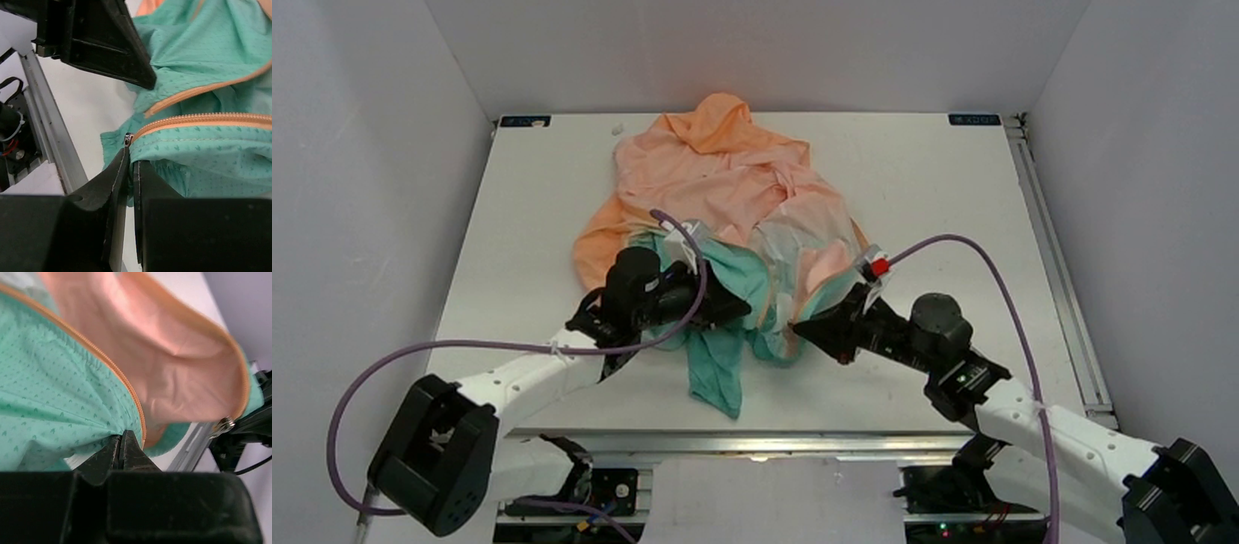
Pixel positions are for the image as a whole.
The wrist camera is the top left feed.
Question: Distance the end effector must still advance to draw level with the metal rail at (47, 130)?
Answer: Around 8.1 in to go.

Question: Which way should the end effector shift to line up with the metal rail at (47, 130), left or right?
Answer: Left for the metal rail at (47, 130).

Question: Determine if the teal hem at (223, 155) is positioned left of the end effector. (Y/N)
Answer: N

